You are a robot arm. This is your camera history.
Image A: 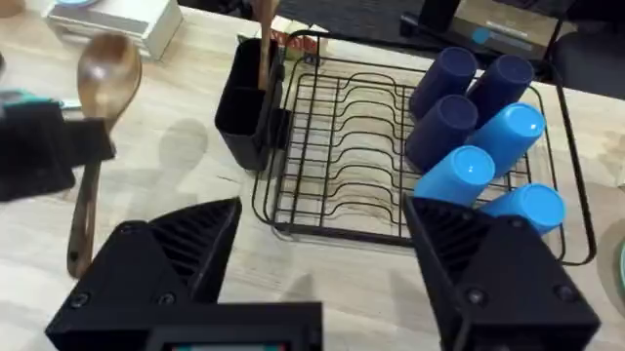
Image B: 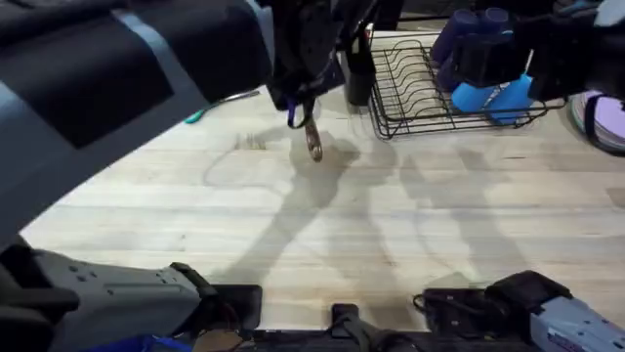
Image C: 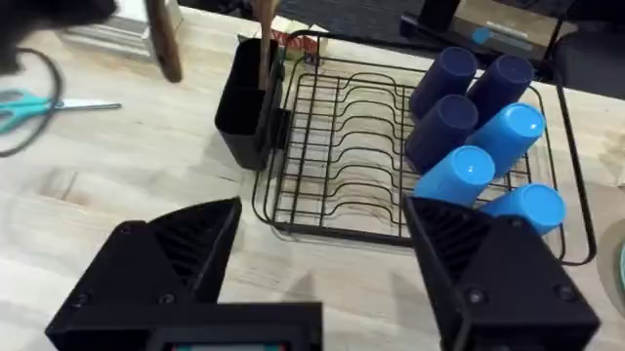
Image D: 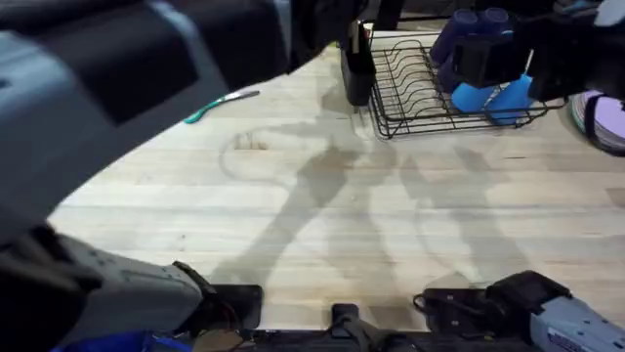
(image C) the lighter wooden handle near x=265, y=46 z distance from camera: 47.3cm
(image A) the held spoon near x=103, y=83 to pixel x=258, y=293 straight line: 30.2cm
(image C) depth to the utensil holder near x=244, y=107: 48.2cm
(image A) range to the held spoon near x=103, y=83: 35.7cm
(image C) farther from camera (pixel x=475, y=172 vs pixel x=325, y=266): pixel x=325, y=266
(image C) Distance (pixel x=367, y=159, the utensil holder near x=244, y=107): 19.9cm
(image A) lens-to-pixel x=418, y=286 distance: 47.2cm
